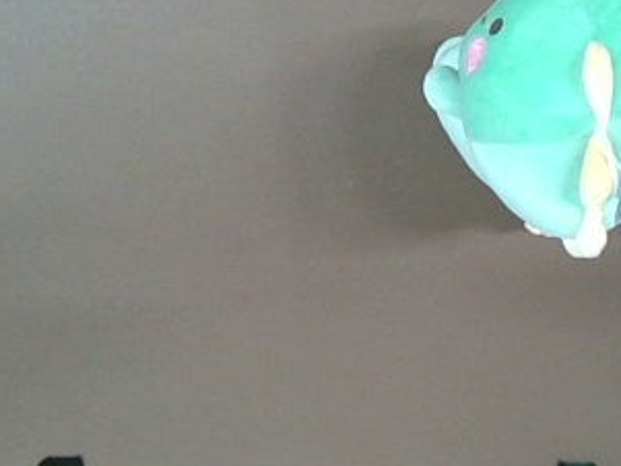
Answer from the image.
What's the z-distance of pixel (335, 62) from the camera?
approximately 0.502 metres

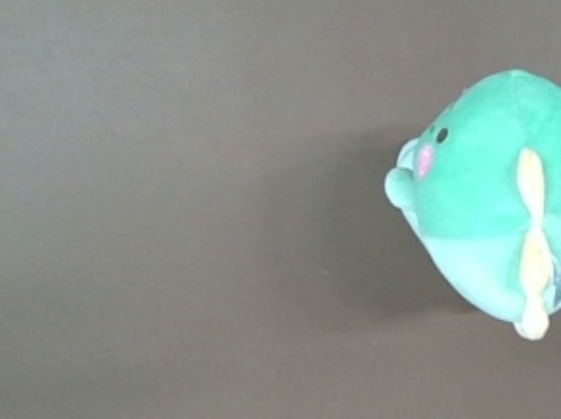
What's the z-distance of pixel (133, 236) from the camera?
approximately 0.556 metres

